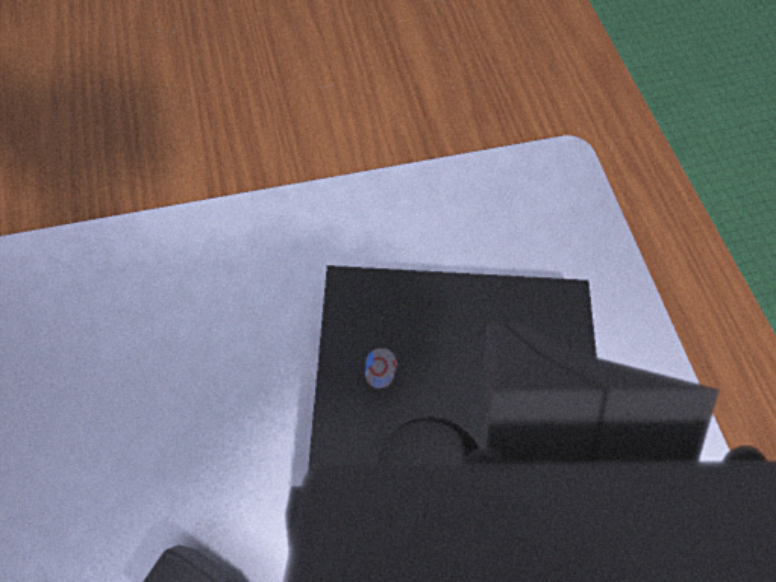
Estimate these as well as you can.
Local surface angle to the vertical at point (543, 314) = 90°
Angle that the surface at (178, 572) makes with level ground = 2°
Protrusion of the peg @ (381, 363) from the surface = 0.02m
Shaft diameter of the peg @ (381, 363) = 0.01m
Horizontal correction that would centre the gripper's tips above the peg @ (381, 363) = 0.03m
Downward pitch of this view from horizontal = 70°
